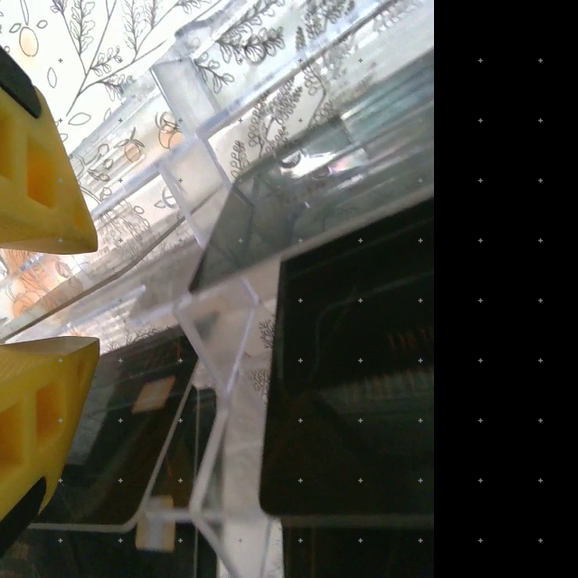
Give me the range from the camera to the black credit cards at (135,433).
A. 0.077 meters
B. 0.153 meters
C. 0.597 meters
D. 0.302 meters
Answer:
A.
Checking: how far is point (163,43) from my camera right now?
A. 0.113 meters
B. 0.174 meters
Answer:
A.
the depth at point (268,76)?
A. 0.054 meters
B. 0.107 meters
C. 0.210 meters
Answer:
B.
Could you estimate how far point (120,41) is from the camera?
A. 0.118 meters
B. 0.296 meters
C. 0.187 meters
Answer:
A.
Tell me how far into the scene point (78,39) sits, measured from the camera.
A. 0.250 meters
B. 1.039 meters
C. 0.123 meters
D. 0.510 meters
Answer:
C.
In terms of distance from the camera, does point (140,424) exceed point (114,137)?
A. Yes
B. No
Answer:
B.
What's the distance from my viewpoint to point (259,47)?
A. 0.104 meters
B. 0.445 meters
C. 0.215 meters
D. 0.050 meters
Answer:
A.
